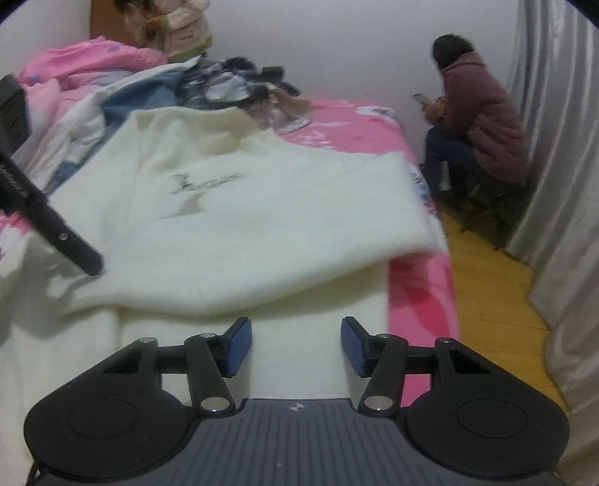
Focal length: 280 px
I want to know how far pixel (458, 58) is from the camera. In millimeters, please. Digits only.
812

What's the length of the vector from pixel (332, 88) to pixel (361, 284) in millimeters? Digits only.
1707

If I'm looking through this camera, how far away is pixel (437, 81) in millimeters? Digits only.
1251

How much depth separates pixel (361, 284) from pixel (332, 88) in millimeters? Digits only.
1316

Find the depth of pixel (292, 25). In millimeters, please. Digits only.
1293

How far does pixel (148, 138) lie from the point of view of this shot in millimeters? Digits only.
376

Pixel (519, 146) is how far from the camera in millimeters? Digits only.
818

